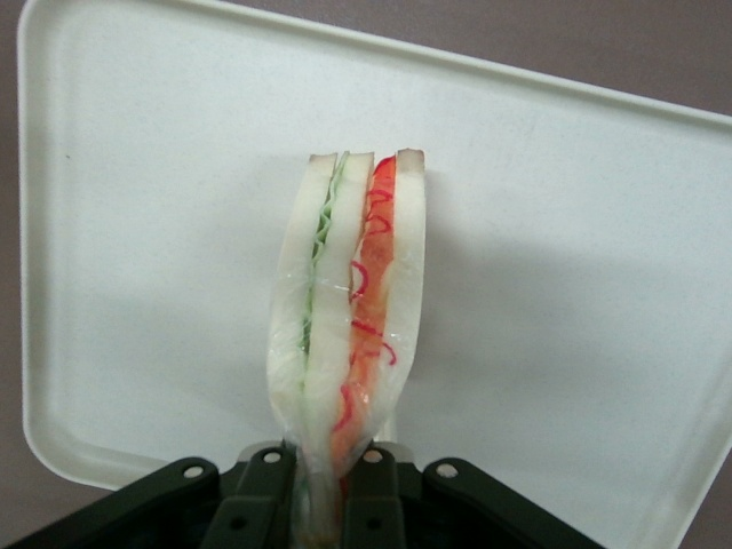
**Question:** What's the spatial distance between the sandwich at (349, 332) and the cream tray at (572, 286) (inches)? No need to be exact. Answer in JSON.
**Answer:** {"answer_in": 6}

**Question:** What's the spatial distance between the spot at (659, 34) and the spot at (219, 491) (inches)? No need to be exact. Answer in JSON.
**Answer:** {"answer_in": 10}

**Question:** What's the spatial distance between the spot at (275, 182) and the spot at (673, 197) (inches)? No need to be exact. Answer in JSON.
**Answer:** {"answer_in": 8}

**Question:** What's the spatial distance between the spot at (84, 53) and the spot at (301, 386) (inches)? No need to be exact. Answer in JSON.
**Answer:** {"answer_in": 8}

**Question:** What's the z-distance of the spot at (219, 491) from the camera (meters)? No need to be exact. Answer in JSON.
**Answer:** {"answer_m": 0.11}

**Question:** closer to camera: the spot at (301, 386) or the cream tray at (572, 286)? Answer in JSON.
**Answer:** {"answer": "spot at (301, 386)"}

